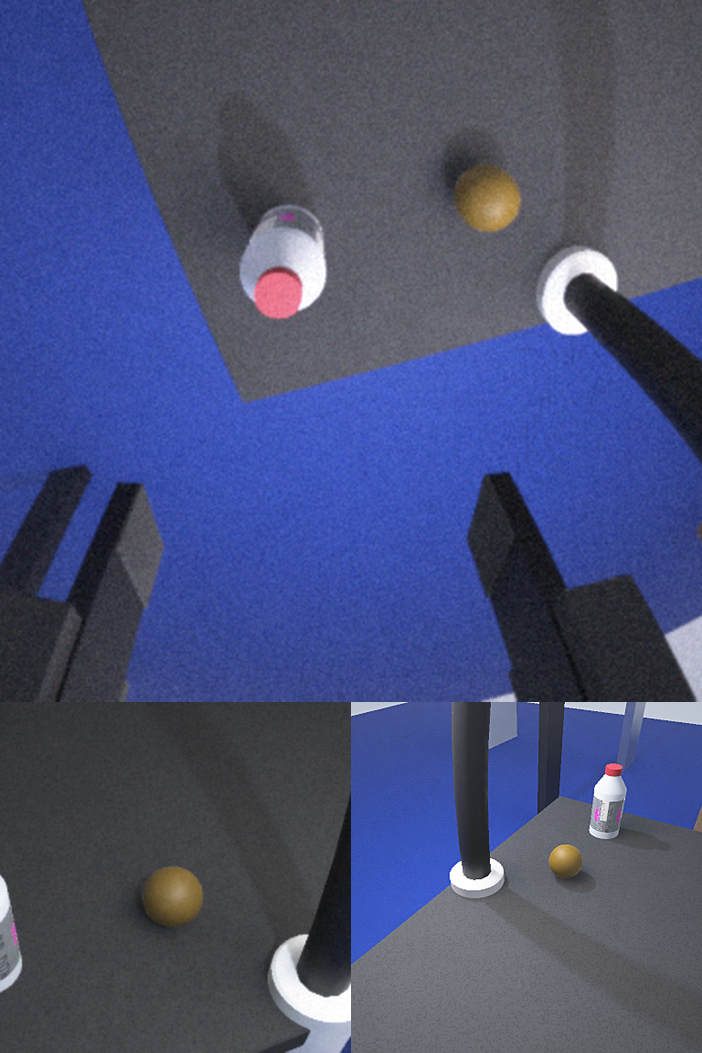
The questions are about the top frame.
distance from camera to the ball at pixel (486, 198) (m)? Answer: approx. 0.334 m
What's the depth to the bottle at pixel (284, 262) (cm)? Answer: approx. 28.4 cm
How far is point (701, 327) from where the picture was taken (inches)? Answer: approx. 55.4 in
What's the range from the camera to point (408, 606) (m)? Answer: approx. 2.118 m
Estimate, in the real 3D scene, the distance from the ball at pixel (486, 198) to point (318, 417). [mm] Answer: approx. 1192 mm
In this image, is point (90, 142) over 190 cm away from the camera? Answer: no
